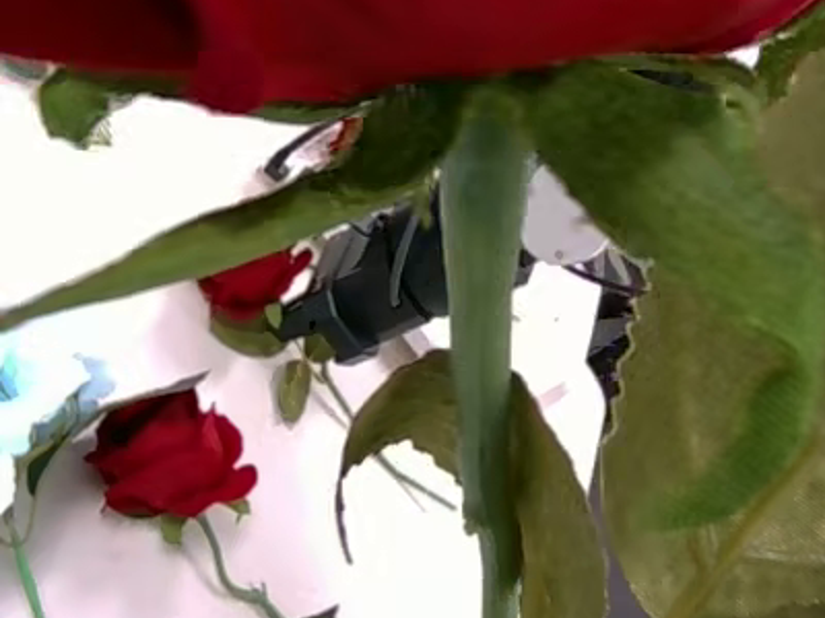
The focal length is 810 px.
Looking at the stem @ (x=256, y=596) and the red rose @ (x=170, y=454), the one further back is the stem.
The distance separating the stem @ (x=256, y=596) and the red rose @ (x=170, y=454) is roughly 12 centimetres.
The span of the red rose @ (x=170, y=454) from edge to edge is 8 centimetres.
